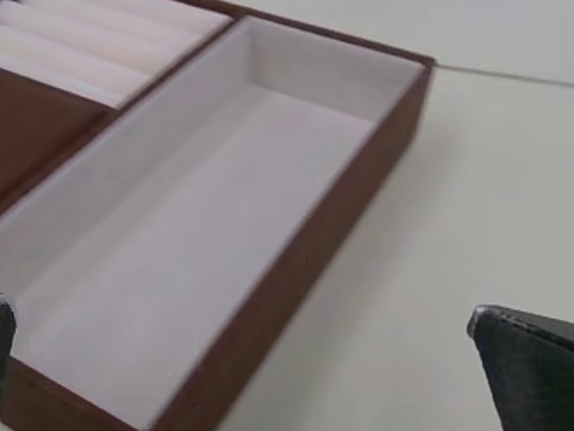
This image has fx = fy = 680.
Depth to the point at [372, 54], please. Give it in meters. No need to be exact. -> 0.23 m.
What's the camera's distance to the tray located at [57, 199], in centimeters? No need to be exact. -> 17 cm.
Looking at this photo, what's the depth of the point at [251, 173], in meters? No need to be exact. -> 0.21 m.
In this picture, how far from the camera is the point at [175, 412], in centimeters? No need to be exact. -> 12 cm.
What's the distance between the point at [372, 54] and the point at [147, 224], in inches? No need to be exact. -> 4 in.
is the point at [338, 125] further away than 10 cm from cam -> Yep.
